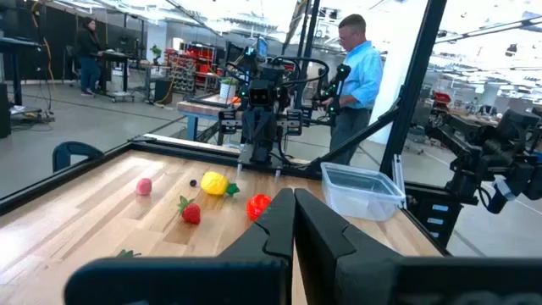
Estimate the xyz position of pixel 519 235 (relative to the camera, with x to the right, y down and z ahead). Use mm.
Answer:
(2319, 760, 2554)

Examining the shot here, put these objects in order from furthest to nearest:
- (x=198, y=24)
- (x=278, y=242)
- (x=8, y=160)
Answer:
(x=198, y=24) > (x=8, y=160) > (x=278, y=242)

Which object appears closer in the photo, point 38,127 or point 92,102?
point 38,127

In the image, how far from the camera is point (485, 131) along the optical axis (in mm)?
762

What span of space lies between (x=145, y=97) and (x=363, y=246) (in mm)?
5734

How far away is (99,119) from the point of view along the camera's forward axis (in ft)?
13.022

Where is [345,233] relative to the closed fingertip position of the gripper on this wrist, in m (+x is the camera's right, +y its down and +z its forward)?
(0.008, 0.001, -0.041)

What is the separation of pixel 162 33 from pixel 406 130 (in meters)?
5.110

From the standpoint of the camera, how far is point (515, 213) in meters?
3.078

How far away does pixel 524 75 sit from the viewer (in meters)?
3.988

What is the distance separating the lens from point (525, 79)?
4.000 metres

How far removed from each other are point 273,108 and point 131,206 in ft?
1.209

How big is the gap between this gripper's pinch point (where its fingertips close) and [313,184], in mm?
645

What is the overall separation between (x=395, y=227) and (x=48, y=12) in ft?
17.688

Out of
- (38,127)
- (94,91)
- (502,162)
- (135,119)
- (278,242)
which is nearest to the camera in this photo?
(278,242)

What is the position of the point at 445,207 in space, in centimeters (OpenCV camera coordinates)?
(48.3, 14.5, 76.1)

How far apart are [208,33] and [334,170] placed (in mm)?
4569

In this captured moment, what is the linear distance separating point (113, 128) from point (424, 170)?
4.120 meters

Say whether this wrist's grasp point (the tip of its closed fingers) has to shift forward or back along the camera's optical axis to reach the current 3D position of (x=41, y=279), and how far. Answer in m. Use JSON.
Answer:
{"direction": "forward", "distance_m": 0.198}

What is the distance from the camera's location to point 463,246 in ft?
7.209

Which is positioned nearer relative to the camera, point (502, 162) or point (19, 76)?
point (502, 162)

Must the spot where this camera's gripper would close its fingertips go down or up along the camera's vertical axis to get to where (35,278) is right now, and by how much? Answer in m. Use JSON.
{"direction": "down", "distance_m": 0.120}

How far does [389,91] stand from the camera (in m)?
3.891

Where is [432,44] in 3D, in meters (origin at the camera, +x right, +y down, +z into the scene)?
(0.384, -0.267, 0.656)

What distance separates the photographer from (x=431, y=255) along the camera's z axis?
0.494 meters

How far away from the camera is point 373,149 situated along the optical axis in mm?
3769
